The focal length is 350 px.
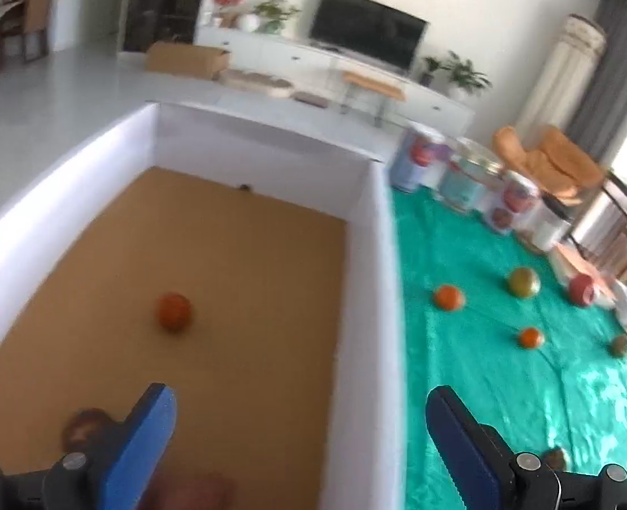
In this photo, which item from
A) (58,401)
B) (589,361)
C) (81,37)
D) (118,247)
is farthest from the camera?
(81,37)

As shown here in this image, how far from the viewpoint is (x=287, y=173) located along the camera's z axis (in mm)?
434

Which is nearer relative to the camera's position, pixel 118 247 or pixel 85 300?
pixel 85 300

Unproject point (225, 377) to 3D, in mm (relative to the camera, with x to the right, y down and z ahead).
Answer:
(-70, 96, 257)

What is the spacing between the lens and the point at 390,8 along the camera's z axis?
2.248 meters

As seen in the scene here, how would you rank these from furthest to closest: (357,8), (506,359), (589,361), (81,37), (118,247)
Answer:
(81,37), (357,8), (589,361), (506,359), (118,247)

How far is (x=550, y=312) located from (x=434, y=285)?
0.852 ft

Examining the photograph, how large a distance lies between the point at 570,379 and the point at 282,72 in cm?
283.2

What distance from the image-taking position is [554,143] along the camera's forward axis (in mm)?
2081

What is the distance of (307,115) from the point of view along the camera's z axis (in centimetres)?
228.2

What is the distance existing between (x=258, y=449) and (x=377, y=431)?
4.18 inches

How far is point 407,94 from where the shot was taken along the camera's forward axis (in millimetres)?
2560

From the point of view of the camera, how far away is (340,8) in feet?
7.574

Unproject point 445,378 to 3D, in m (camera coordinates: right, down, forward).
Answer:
(0.138, 0.124, 0.325)

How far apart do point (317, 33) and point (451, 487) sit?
302.1cm

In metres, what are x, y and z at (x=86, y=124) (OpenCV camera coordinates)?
(-1.274, -0.788, 1.583)

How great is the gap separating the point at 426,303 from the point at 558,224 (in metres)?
0.418

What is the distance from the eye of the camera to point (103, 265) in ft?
0.967

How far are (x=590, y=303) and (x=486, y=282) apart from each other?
11.08 inches

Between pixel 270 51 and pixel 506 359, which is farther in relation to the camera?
pixel 270 51

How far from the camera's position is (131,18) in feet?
7.619

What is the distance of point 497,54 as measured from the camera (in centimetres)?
230.6

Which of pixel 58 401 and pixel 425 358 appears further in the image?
pixel 425 358
